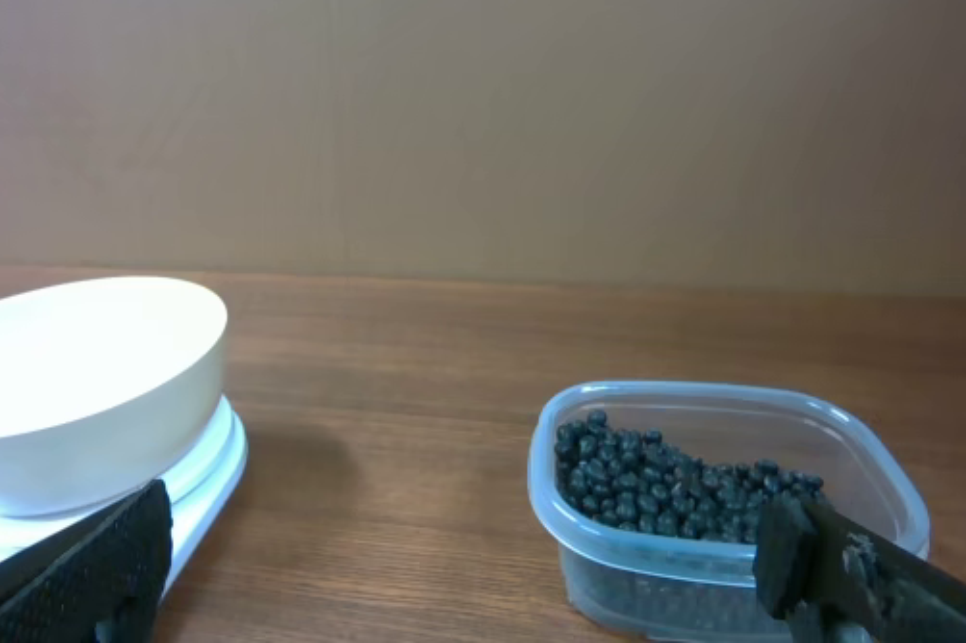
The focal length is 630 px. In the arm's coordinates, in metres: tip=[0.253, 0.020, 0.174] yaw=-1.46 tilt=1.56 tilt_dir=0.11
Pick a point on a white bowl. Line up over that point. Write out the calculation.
White bowl: pixel (43, 401)
Spot straight below the gripper: below the image
Error right in the image ≈ -0.262 m
Error up in the image ≈ 0.234 m
Image right, in the arm's axes = (cos(yaw), sin(yaw)) = (cos(-1.46), sin(-1.46)) = (0.111, -0.994)
Image up, in the arm's axes = (-sin(yaw), cos(yaw)) = (0.994, 0.111)
Move = error right × image right + error up × image up = -0.262 × (0.111, -0.994) + 0.234 × (0.994, 0.111) = (0.204, 0.286) m
Target = tip + move = (0.253, 0.020) + (0.204, 0.286) = (0.457, 0.306) m
Length of the move = √(0.204² + 0.286²) = 0.351 m
Lined up before the move (within 0.02 m)? 0.351 ≥ 0.02, so no
